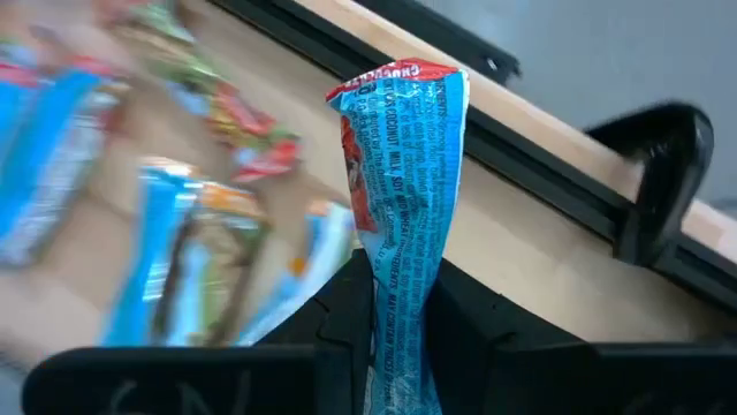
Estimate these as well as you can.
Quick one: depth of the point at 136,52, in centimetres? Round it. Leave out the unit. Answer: 20
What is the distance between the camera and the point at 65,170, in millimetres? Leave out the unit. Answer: 201
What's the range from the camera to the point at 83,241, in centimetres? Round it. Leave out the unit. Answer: 22
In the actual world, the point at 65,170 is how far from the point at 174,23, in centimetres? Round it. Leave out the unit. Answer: 10
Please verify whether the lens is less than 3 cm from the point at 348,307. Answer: No
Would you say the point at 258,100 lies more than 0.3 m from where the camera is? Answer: No
